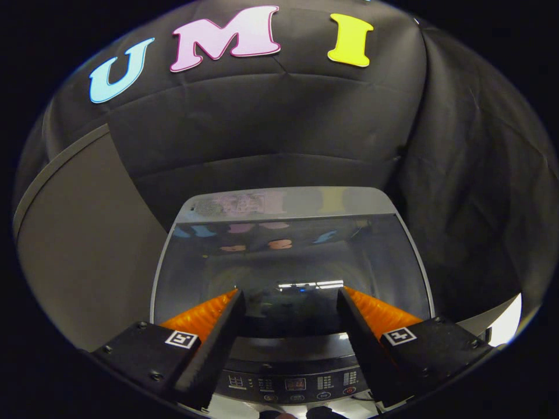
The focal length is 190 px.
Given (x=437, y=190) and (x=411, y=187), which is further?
(x=411, y=187)

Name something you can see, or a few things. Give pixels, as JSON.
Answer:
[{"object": "grey panel", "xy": [83, 250]}, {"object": "top-loading washing machine", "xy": [287, 201]}]

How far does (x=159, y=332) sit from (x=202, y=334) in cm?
2.6

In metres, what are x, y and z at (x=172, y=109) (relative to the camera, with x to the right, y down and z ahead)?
(-0.367, -0.393, 0.484)

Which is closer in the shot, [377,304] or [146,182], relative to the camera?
[377,304]

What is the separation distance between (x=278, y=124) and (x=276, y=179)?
26.0 cm

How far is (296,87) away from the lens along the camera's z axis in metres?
0.493

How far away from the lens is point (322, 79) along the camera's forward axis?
1.540 feet

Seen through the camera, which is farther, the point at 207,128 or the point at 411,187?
the point at 411,187

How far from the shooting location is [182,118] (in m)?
0.520

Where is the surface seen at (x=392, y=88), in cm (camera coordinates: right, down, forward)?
(40.6, -53.0, 47.0)

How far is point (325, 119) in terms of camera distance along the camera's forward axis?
587 millimetres

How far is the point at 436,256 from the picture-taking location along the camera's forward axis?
58.8cm

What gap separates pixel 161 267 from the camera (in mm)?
201

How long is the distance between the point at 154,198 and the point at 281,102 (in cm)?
70.8

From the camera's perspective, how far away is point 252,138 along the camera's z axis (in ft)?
2.045

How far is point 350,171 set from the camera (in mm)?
773

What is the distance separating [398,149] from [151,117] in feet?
3.292
